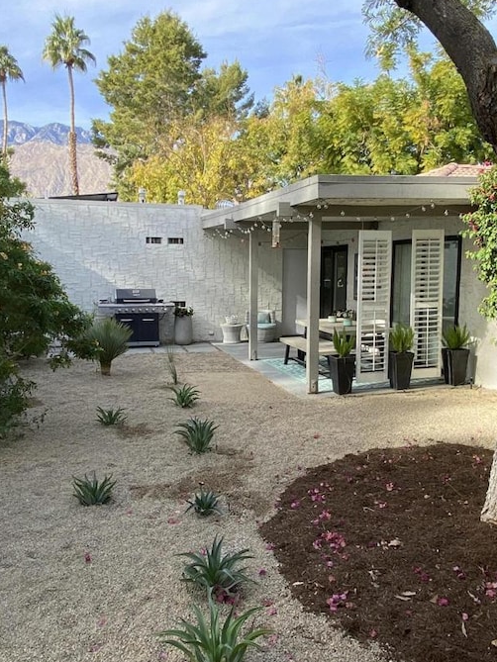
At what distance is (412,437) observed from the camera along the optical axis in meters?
5.30

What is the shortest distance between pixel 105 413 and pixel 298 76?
18.1 metres

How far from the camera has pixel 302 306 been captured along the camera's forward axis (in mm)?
12895

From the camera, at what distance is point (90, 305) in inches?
453

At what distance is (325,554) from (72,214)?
9828 mm

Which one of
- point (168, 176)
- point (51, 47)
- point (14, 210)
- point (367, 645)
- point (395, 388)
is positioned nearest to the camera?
point (367, 645)

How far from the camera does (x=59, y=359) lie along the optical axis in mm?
5450

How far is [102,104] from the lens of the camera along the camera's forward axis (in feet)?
89.5

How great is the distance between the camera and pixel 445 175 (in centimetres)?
725

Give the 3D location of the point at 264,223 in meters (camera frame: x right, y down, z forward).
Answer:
(0.31, -2.07, 10.60)

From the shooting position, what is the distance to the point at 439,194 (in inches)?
258

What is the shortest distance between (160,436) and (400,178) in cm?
391

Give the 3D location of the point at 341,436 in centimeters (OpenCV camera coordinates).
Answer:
(90, 103, 538)

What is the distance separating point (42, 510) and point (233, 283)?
9042mm

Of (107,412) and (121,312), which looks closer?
(107,412)

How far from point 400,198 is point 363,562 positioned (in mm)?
4530

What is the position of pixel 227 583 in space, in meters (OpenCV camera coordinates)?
(-0.11, 1.25, 2.73)

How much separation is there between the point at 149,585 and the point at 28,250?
3764 millimetres

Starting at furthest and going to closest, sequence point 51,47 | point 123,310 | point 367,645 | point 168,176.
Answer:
point 51,47, point 168,176, point 123,310, point 367,645

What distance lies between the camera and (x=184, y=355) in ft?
34.4

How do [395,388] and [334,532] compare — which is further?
[395,388]

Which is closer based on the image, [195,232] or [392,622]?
[392,622]

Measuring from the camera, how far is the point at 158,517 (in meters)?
3.65
